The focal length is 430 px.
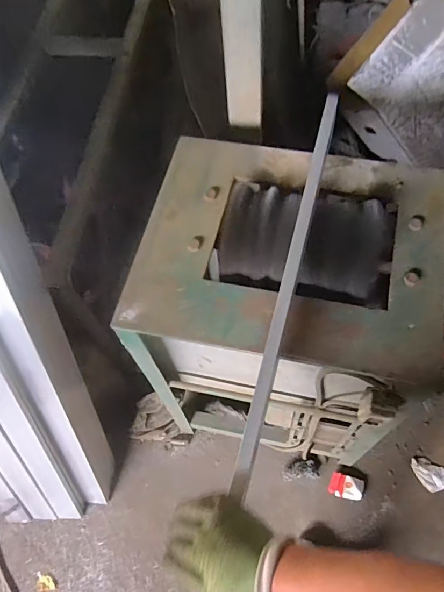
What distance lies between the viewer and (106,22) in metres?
1.832

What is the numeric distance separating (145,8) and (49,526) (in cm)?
159.4

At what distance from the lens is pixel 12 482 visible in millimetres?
1143

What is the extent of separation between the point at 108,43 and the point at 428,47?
963 mm

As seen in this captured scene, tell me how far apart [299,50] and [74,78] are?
0.892 metres

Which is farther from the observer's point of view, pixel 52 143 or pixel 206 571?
pixel 52 143

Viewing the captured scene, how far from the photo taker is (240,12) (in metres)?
0.903

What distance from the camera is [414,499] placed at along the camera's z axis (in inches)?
48.54

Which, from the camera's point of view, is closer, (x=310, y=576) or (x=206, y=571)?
(x=310, y=576)

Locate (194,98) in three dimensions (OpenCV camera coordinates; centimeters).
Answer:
(-9.8, -73.2, 176.2)

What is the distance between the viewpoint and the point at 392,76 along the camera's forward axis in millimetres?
1415

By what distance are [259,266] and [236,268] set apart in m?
0.044

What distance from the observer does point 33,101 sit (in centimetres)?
141.7

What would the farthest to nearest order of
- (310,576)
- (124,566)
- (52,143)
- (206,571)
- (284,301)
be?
(52,143), (124,566), (284,301), (206,571), (310,576)

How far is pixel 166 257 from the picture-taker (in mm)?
830

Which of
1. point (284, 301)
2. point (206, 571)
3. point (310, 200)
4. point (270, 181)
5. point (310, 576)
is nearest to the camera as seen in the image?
point (310, 576)

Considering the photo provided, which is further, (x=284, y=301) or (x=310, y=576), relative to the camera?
(x=284, y=301)

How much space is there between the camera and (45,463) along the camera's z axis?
3.699 ft

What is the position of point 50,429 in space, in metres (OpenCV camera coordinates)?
(-0.434, 0.343, 1.073)

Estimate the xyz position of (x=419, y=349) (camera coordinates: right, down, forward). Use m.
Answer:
(0.346, 0.096, 0.733)

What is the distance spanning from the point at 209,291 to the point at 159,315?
10.3cm

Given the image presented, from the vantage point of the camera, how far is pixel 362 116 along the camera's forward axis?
1.567 metres

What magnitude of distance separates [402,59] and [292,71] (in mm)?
550
